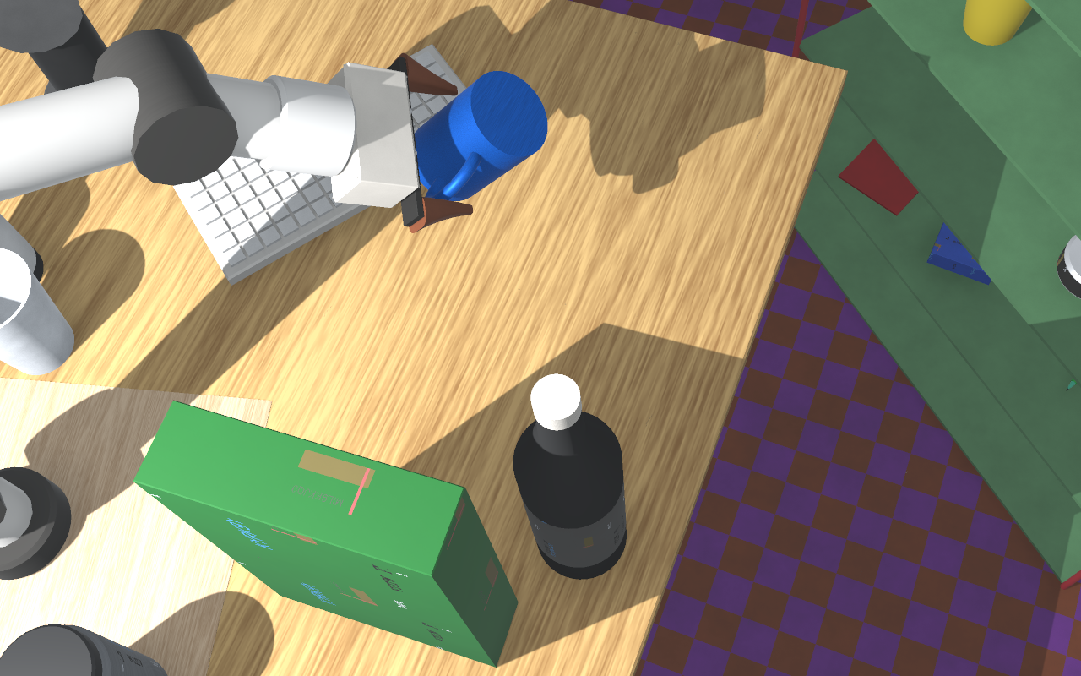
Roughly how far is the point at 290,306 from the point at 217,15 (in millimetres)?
379

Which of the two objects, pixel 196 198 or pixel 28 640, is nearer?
pixel 28 640

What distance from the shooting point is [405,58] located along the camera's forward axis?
2.867ft

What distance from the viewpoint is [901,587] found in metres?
1.567

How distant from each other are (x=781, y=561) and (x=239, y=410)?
0.875m

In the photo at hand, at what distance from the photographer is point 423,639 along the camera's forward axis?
896 mm

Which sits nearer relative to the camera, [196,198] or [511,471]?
[511,471]

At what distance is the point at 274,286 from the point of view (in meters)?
1.079

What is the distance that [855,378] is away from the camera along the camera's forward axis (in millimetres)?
1706

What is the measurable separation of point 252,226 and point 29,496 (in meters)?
0.316

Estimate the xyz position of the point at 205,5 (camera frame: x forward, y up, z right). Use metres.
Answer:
(1.240, 0.365, -0.367)

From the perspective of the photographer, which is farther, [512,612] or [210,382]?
[210,382]

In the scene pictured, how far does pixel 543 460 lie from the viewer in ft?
2.422

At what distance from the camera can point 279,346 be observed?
3.447ft

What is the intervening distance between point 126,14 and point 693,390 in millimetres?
756

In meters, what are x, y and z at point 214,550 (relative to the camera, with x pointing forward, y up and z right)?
(0.970, -0.182, -0.280)

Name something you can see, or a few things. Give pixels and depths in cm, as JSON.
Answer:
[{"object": "box", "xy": [336, 529], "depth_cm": 65.1}, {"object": "mug", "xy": [480, 136], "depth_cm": 85.3}]

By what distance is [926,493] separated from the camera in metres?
1.621
